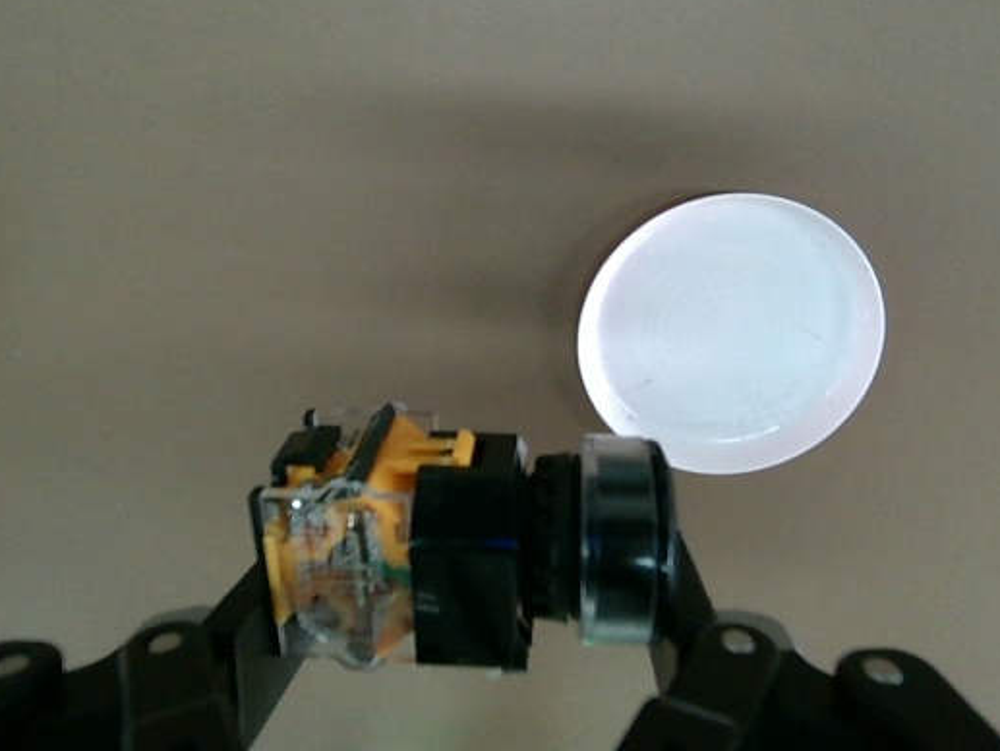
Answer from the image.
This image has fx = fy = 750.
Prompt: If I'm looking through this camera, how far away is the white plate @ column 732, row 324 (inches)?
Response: 18.1 in

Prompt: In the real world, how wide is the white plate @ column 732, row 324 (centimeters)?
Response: 18.4 cm

